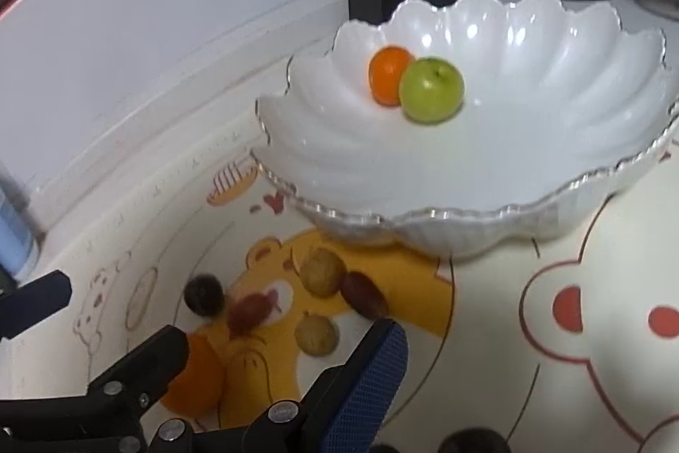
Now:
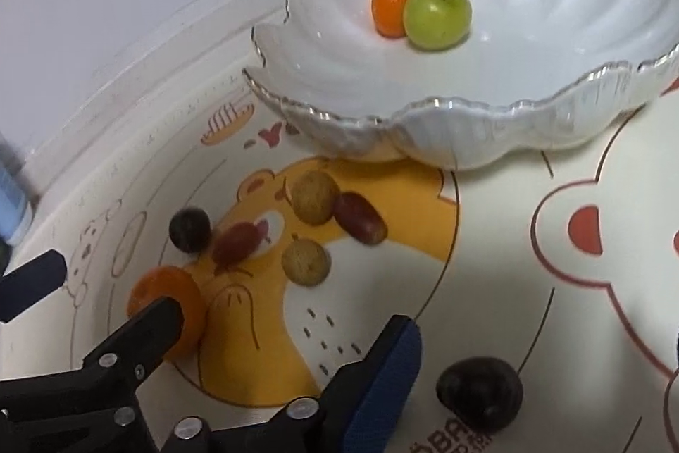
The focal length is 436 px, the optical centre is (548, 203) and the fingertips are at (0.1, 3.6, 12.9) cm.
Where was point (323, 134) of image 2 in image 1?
[329, 226]
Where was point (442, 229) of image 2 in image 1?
[439, 307]
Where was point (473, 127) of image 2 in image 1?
[466, 231]
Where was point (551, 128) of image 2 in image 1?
[537, 223]
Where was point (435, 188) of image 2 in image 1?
[432, 268]
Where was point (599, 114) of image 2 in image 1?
[580, 211]
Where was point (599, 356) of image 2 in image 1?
[578, 424]
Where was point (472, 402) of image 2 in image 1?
out of view
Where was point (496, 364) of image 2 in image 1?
[488, 434]
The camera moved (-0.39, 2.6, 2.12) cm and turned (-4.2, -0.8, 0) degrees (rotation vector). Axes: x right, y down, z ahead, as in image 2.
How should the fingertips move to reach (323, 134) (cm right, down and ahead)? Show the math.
Same point in image 1: (329, 226)
Lens distortion: too large to triangulate
Estimated depth ≈ 16.4 cm
Right of the camera ≈ -9.5 cm
Down from the camera ≈ -2.9 cm
Offset = (right, down, depth) - fingertips = (-9.5, -2.9, 16.4) - (0.1, 3.6, 12.9) = (-9.6, -6.5, 3.5) cm
Would the fingertips close on that exact spot? no
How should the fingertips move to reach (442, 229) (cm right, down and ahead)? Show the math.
Same point in image 1: (439, 307)
Lens distortion: too large to triangulate
Estimated depth ≈ 20.1 cm
Right of the camera = (x - centre x) * depth / focal length = (442 - 548) * 20.1 / 436 = -4.9 cm
Down from the camera = (y - centre y) * depth / focal length = (229 - 203) * 20.1 / 436 = 1.2 cm
Offset = (right, down, depth) - fingertips = (-4.9, 1.2, 20.1) - (0.1, 3.6, 12.9) = (-5.0, -2.4, 7.2) cm
Would the fingertips close on that exact spot? no
